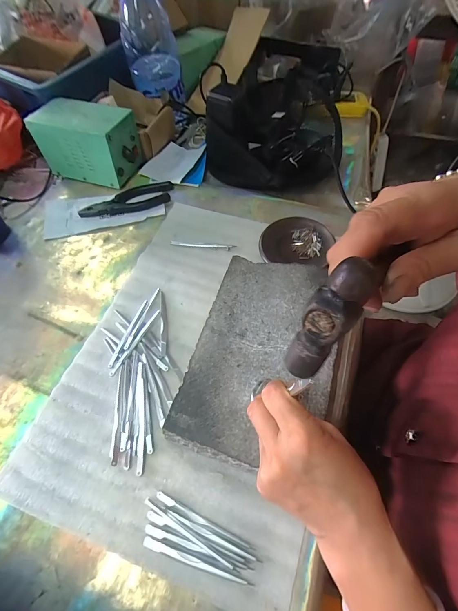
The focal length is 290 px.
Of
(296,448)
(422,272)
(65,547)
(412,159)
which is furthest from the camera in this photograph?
(412,159)

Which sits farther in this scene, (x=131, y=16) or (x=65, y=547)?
(x=131, y=16)

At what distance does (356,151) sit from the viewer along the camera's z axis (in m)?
0.617

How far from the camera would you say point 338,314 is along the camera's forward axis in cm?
12.1

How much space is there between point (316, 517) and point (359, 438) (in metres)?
0.206

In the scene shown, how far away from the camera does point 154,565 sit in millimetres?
283

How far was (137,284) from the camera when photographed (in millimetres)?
445

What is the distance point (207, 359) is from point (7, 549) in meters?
0.270

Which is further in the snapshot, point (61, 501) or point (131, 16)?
point (131, 16)

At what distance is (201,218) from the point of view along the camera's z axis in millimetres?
505

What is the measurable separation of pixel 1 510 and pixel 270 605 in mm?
283

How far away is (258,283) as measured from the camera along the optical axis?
1.218 ft

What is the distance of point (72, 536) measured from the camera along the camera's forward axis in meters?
0.296

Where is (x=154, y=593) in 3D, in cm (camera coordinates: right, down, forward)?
(-6.9, 26.8, 27.4)

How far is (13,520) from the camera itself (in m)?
0.303

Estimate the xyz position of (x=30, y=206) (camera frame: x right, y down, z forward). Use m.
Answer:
(-0.373, -0.187, 0.555)

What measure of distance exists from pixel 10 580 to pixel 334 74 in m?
0.927

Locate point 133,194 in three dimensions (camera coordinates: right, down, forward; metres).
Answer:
(-0.175, -0.202, 0.539)

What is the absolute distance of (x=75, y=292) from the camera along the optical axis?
1.466 feet

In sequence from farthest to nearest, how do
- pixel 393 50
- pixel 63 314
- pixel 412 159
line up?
pixel 412 159, pixel 393 50, pixel 63 314

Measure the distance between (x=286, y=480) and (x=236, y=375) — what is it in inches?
5.07

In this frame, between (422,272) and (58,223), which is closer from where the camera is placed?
(422,272)

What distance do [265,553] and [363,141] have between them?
2.371 feet
